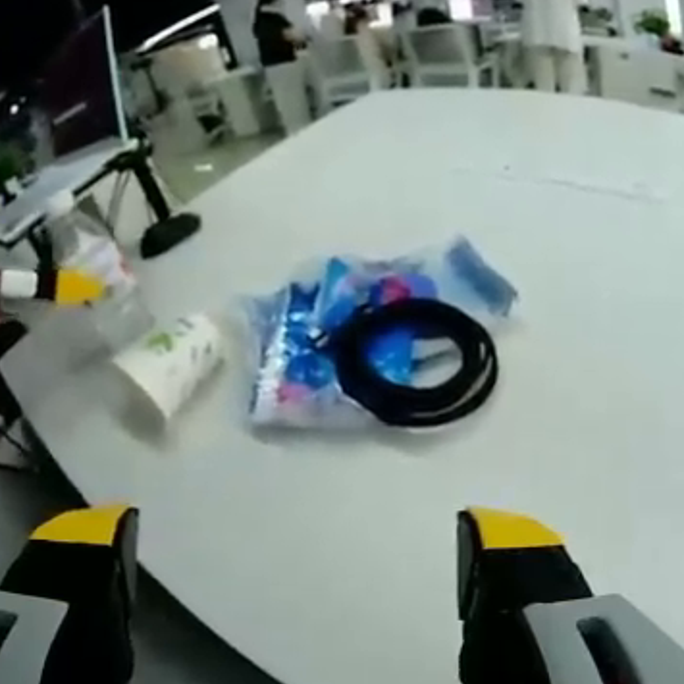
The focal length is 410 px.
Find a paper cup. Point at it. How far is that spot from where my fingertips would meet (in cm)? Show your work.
Where the fingertips would meet: at (320, 486), depth ~ 12.8 cm
Paper cup: at (166, 367), depth ~ 28.6 cm
Forward = object depth - fingertip depth = 28.6 - 12.8 = 15.8 cm
Right of the fingertips ~ -9.8 cm
Down from the fingertips ~ -2.1 cm
Distance = sqrt(forward**2 + right**2 + down**2) = sqrt(15.8**2 + (-9.8)**2 + (-2.1)**2) = 18.7 cm
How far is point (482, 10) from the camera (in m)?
2.218
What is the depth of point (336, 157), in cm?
67.1
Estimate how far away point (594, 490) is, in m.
0.166
